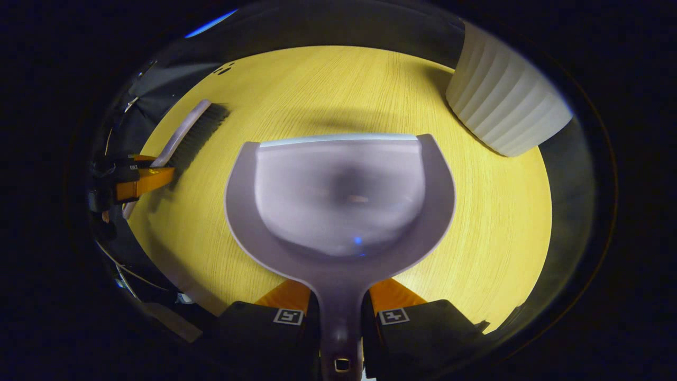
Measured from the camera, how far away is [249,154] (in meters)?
0.154

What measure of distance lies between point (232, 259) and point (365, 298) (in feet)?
0.471

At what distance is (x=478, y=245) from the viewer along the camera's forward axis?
142 mm

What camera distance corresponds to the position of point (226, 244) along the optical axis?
0.147m

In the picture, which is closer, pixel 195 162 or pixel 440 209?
pixel 440 209

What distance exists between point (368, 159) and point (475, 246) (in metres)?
0.170

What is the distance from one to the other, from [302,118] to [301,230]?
5.91 inches

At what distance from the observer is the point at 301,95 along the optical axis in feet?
0.665

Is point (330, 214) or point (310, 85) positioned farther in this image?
point (310, 85)

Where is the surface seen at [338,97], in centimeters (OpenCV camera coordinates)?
(-0.2, -15.3, 20.0)

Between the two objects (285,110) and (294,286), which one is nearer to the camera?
(294,286)

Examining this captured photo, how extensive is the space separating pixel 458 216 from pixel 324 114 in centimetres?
20.9

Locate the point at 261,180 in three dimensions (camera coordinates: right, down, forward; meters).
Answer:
(-0.081, -0.017, 0.160)

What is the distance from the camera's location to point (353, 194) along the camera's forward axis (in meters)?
0.154

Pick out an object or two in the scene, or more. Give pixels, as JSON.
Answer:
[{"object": "garbage bin", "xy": [502, 114]}]

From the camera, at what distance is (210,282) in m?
0.132

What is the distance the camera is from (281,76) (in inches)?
8.83

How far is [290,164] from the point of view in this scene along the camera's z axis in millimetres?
160
